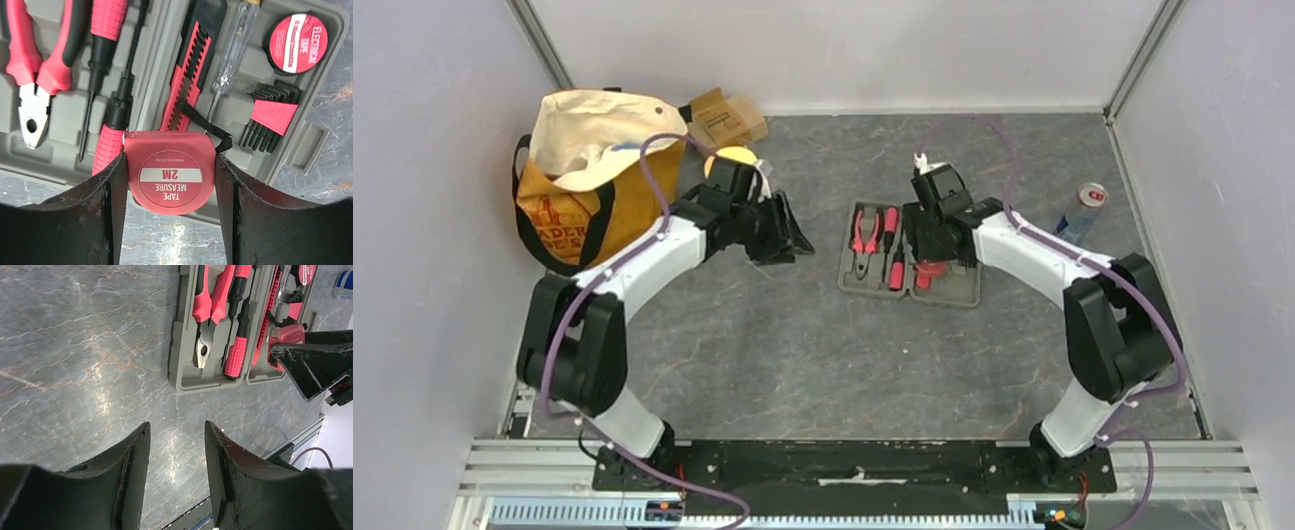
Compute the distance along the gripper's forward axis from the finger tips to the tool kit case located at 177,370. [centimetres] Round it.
The tool kit case located at 177,370: 10 centimeters.
